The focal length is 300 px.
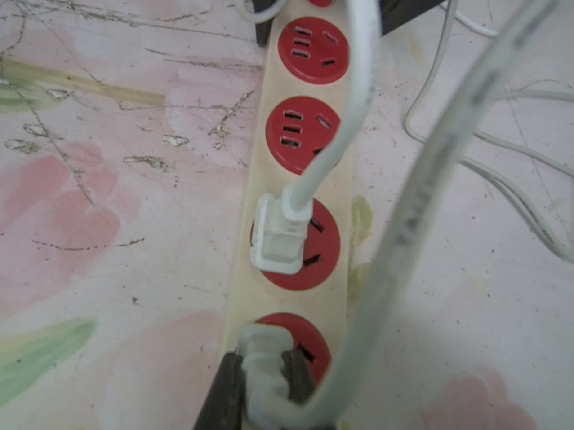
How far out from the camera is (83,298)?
0.129 meters

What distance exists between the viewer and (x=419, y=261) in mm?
172

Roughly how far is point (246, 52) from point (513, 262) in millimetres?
191

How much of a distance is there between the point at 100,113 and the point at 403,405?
202 millimetres

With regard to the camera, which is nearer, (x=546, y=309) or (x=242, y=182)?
(x=242, y=182)

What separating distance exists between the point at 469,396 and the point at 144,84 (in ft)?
0.738

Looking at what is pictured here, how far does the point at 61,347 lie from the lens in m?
0.123

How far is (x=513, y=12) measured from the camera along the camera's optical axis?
23.2 centimetres

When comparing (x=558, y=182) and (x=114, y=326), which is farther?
(x=558, y=182)

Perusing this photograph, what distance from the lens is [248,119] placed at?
0.167 meters

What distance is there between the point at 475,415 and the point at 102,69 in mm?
252

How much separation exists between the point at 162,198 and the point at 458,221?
0.540ft

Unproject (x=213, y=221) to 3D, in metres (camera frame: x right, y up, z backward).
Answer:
(-0.038, -0.003, -0.150)

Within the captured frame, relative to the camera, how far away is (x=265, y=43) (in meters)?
0.173

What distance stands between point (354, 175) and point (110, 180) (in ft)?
0.424

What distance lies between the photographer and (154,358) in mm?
131

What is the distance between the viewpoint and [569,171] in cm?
21.2

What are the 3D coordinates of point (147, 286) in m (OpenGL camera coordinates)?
(-0.065, -0.030, -0.136)

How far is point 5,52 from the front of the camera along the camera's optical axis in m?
0.141

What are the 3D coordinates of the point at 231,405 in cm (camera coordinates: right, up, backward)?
(-1.4, -4.2, -7.4)

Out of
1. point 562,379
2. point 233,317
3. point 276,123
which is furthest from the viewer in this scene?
point 562,379

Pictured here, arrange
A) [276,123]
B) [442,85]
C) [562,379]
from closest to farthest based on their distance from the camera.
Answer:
[276,123] < [562,379] < [442,85]

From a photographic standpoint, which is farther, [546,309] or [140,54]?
[546,309]
